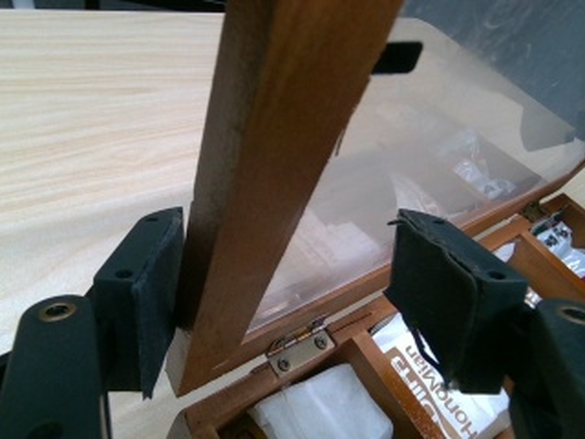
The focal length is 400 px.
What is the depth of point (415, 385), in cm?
15.2
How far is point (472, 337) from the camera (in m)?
0.071
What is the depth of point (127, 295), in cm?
6.7
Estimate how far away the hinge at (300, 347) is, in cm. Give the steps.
Physical size ≈ 1.0 cm
Edge pixels: (293, 332), (308, 361)
Size in the image = sqrt((308 - 293)^2 + (361 - 332)^2) = 33 px
Depth = focal length * physical size / size in the image = 400 * 1.0 / 33 = 12.1 cm
